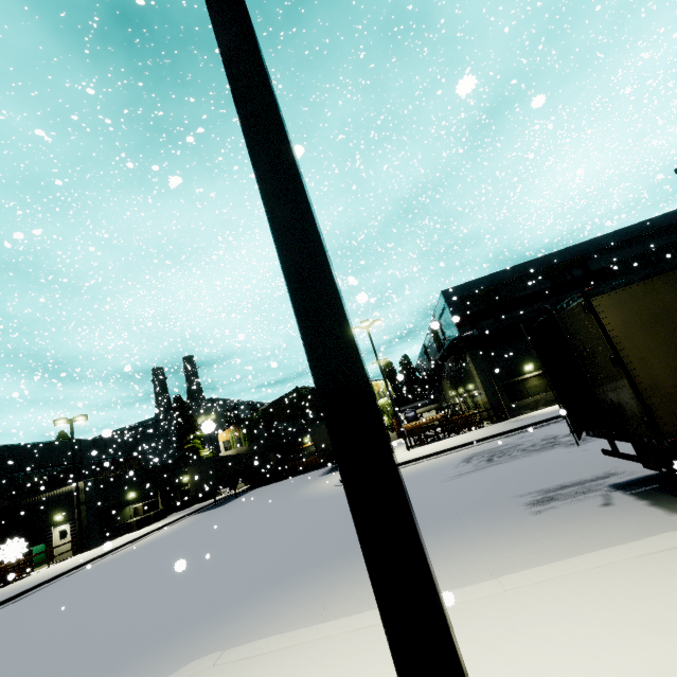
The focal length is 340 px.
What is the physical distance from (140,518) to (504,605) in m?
33.2

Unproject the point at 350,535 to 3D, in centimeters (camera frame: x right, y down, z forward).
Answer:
(33, 583, 1000)

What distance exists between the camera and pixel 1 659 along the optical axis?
881 centimetres

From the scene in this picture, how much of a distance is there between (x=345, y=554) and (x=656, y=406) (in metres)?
7.29

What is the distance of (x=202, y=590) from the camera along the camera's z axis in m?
9.24

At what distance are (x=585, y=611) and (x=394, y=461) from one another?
4.50 metres

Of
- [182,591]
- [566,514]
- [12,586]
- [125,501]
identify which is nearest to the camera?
[566,514]

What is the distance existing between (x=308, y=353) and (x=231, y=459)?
36104mm

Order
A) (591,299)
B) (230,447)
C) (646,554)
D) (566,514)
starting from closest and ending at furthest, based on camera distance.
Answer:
1. (646,554)
2. (591,299)
3. (566,514)
4. (230,447)

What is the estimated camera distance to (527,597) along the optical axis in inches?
169

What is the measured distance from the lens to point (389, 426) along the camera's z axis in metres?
42.7

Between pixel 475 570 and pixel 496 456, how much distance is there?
989 cm

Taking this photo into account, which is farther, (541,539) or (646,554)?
(541,539)

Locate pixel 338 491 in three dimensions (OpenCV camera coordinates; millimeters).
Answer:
(-19, 8311, 18407)

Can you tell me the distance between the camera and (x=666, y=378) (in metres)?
5.60

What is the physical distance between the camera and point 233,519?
65.4 feet

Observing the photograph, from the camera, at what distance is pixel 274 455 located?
146 feet

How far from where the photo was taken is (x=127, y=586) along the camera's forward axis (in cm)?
1225

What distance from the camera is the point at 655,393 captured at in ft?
18.3

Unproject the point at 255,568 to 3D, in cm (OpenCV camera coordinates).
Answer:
(-238, 660, 971)

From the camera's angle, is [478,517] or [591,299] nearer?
[591,299]

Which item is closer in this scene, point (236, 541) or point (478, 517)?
point (478, 517)

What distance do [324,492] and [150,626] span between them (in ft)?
40.5
